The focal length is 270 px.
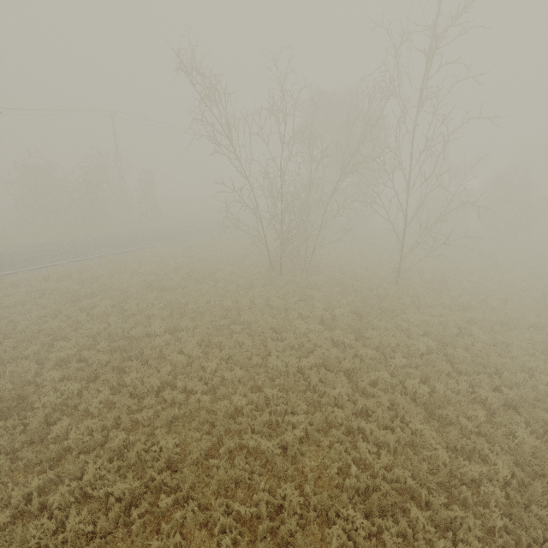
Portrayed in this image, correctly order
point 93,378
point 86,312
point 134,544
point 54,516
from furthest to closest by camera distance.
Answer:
1. point 86,312
2. point 93,378
3. point 54,516
4. point 134,544

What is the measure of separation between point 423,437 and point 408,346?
4540mm

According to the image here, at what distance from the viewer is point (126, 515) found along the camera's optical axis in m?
5.95

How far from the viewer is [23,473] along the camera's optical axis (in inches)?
264

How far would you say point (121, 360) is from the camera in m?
10.3

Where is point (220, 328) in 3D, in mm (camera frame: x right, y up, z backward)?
(-2495, -2535, -12773)

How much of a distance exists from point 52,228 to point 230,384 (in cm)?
2995

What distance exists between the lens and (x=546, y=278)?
18812 millimetres

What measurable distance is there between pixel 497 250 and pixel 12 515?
32636 mm

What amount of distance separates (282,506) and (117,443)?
4361 mm

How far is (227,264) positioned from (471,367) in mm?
15048

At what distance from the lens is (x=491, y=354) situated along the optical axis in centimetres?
1030

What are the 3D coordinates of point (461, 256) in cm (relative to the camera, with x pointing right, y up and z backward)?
(1545, 145, -2262)

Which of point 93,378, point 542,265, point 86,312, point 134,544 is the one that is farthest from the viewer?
point 542,265

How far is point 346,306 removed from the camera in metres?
14.6

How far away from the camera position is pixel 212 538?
5629 mm

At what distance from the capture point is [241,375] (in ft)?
31.6

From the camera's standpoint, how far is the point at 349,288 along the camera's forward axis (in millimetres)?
16281

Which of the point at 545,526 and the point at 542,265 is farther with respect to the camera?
the point at 542,265

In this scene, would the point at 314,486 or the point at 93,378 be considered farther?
the point at 93,378

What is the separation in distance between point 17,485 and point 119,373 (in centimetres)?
376

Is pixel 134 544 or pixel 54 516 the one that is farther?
pixel 54 516
